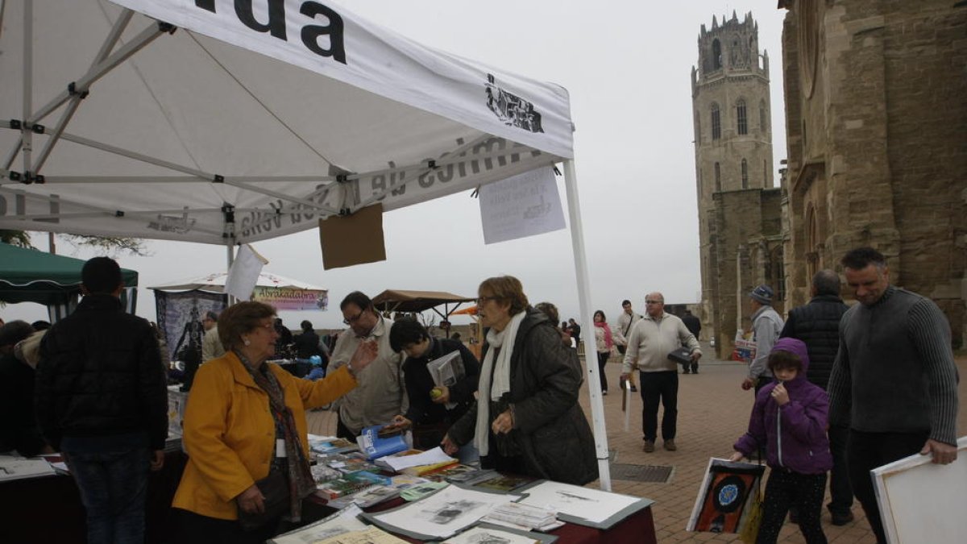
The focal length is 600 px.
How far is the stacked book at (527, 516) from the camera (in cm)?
249.0
